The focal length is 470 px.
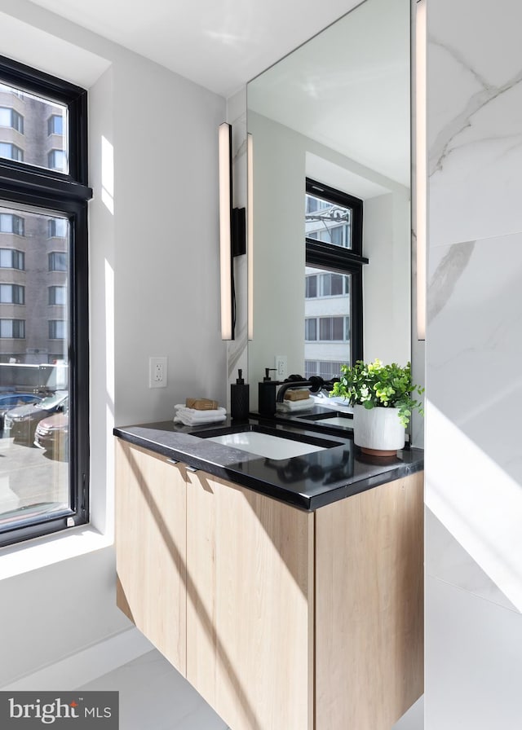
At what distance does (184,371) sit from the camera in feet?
6.75

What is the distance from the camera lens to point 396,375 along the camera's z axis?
1391mm

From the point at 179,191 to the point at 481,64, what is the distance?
1.43 meters

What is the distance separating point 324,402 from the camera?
1813 millimetres

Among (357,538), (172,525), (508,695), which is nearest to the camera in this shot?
(508,695)

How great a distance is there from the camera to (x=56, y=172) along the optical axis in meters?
1.85

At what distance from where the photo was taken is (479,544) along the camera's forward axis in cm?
86

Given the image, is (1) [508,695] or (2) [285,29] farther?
(2) [285,29]

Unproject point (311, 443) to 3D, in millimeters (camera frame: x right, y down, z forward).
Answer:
(174, 273, 1614)

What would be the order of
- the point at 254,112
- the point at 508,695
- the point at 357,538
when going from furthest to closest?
1. the point at 254,112
2. the point at 357,538
3. the point at 508,695

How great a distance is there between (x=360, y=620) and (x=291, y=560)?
0.27 m

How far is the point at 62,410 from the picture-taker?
1896 millimetres

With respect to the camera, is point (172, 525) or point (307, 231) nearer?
point (172, 525)

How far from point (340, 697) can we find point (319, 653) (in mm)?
156

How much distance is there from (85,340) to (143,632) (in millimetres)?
1129

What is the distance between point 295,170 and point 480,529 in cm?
150

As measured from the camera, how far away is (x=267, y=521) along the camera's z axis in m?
1.13

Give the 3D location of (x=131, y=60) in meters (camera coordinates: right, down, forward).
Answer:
(-0.52, -1.22, 1.86)

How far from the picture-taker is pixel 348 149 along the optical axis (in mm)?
1660

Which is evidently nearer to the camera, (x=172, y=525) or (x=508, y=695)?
(x=508, y=695)

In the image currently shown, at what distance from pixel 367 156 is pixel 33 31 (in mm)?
1240

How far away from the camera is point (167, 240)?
6.51 feet

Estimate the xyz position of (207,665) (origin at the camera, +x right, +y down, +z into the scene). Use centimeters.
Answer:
(-15, 86, 133)
